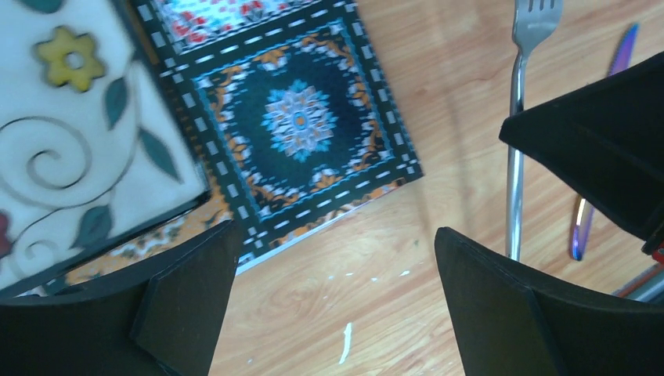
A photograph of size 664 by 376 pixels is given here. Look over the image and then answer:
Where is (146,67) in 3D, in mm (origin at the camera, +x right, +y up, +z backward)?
(-107, 69, -187)

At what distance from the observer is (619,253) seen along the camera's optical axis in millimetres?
328

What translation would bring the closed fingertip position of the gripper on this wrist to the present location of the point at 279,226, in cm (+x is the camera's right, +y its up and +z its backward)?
(-4.0, -0.6, -8.4)

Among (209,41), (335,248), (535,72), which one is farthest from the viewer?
(535,72)

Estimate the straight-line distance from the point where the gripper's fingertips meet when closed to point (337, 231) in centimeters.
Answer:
10.1

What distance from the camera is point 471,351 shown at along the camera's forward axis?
0.11 m

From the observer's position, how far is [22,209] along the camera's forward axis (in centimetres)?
18.6

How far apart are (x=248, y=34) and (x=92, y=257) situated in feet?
0.53

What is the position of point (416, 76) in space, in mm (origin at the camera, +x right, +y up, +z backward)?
(59, 86, -251)

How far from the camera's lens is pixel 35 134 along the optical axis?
0.18 meters

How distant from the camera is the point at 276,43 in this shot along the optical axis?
8.66 inches

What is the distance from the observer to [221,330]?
0.775 ft

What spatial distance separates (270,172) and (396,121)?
0.310 feet

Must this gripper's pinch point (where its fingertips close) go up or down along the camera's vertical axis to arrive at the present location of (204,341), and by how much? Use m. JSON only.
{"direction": "down", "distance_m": 0.032}

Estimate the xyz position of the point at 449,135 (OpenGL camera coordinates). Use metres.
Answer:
(0.087, 0.043, -0.264)

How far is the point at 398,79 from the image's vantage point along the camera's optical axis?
247mm

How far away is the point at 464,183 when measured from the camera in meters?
0.27

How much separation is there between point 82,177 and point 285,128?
122 mm

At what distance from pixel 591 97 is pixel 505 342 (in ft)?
0.35

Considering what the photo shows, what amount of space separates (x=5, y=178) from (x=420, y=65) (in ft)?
0.88

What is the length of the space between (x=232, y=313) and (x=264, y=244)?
55 millimetres

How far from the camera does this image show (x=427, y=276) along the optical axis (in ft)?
0.90

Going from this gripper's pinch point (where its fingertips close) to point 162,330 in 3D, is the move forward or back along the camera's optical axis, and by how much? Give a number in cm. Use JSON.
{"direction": "back", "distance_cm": 6.3}

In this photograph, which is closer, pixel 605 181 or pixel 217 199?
pixel 605 181

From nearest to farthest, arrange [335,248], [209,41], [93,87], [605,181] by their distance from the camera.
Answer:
[605,181] → [93,87] → [209,41] → [335,248]

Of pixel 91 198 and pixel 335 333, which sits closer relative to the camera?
pixel 91 198

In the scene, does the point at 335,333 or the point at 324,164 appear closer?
the point at 324,164
